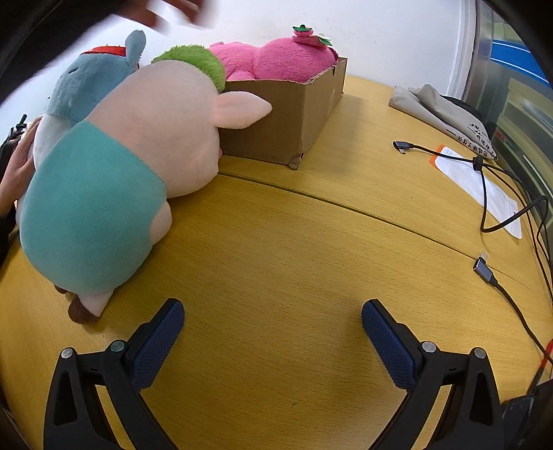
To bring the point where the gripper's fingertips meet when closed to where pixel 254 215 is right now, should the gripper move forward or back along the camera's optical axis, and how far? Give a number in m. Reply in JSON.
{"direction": "forward", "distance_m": 0.026}

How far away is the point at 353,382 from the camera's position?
0.09 m

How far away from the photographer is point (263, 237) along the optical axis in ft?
0.47

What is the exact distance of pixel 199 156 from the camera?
0.12 metres

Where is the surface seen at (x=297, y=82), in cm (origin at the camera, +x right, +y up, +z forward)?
(1.7, 11.7, 12.7)

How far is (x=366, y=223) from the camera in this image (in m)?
0.15

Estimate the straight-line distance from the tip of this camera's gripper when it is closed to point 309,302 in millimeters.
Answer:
23

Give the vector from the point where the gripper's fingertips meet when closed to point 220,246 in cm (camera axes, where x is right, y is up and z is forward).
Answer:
(-3.7, 3.1, 1.0)

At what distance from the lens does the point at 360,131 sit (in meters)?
0.25

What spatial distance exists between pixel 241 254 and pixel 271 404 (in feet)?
0.30

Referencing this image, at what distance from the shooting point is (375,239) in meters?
0.14

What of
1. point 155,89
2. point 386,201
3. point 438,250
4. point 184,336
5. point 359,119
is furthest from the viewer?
point 359,119

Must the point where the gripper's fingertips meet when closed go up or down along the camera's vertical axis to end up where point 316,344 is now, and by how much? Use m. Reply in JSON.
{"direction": "down", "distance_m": 0.019}

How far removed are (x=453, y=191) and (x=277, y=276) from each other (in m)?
0.23

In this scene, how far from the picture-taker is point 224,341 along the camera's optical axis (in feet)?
0.34

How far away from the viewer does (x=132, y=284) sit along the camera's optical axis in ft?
0.40

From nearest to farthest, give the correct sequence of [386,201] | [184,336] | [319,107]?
[184,336]
[386,201]
[319,107]

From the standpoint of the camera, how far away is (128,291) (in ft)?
0.39

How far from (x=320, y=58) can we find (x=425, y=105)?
1.036ft

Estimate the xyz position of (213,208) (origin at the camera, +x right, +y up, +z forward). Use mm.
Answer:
(-47, 24, 160)

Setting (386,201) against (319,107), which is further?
(319,107)

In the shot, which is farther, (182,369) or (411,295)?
(411,295)

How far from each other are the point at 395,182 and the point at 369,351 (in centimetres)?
16.1

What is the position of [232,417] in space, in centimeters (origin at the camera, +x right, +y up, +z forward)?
(-2.1, -9.0, 7.7)

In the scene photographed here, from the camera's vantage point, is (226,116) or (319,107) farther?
(319,107)

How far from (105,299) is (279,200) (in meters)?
0.15

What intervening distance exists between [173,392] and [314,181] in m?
0.19
